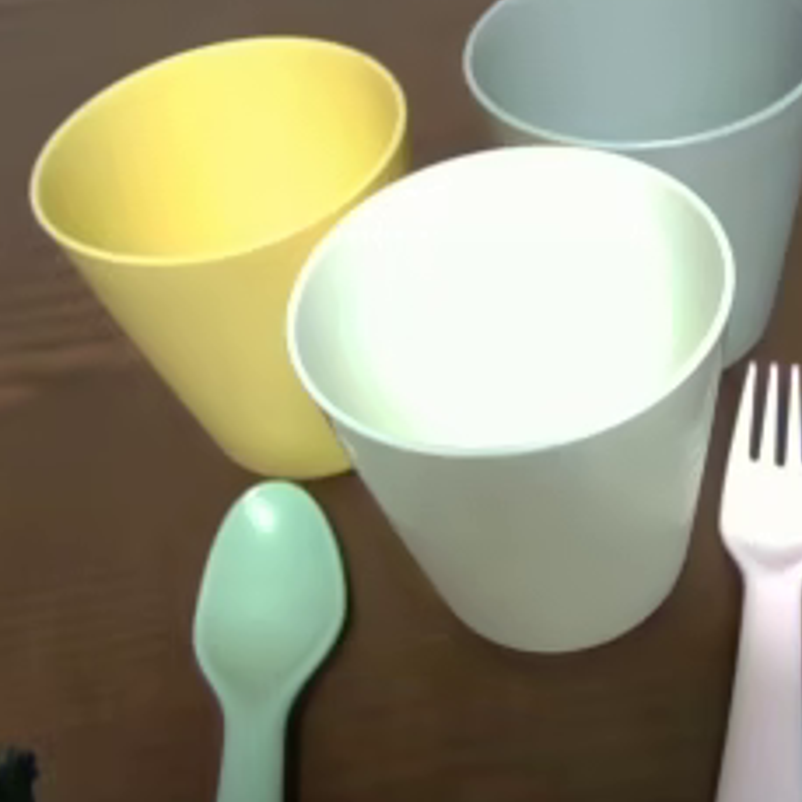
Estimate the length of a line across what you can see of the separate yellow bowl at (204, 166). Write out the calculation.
Real size: about 8.2 cm
Edges: (176, 394), (243, 40)
Size in the image = sqrt((243 - 176)^2 + (394 - 40)^2) = 360 px
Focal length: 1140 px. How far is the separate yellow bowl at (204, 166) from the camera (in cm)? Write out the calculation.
Depth = focal length * real size / size in the image = 1140 * 8.2 / 360 = 26.0 cm
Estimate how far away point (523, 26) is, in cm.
26.2
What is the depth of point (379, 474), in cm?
19.0
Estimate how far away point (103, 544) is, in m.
0.28
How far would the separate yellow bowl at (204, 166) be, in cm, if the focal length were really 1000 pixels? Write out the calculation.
Depth = focal length * real size / size in the image = 1000 * 8.2 / 360 = 22.8 cm
